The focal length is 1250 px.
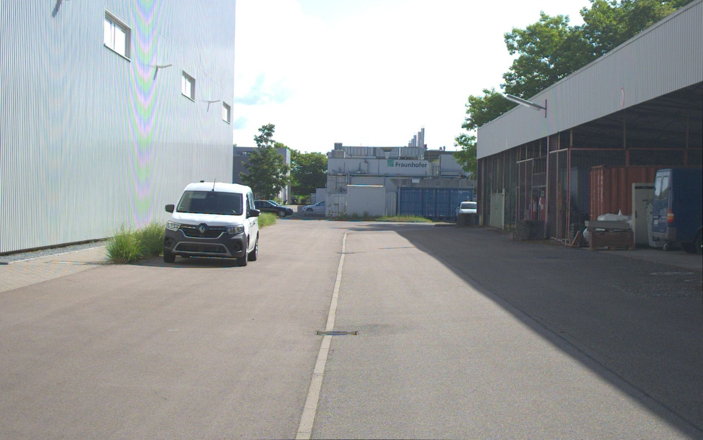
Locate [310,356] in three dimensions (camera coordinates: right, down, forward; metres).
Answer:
(-0.39, 1.41, 12.57)

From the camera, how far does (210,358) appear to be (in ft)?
39.9

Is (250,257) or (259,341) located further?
(250,257)

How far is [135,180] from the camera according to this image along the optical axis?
3883 centimetres

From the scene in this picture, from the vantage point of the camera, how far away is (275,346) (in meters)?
13.4

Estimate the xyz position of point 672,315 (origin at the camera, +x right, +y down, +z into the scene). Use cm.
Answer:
(417, 128, 1615)

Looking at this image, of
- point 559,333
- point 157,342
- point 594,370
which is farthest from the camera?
point 559,333

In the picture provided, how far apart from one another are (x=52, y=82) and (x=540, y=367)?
1932cm

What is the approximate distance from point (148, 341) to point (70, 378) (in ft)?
9.34

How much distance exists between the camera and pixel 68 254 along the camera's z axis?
28084 mm

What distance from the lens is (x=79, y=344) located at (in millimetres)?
12613

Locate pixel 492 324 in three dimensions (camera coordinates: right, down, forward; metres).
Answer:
(1.78, 1.34, 15.55)

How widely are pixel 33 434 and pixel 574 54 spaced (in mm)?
72166

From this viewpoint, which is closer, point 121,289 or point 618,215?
point 121,289

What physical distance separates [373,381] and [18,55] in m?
16.9

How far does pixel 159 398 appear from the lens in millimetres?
9491

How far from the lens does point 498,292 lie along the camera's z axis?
67.0ft

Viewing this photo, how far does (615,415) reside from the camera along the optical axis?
29.1ft

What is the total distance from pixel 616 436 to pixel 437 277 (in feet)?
54.0

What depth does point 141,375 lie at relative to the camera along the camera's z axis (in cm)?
1073

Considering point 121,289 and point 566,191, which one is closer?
point 121,289

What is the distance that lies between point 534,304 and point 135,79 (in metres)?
23.1

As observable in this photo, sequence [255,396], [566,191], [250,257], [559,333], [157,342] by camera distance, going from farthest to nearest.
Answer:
1. [566,191]
2. [250,257]
3. [559,333]
4. [157,342]
5. [255,396]
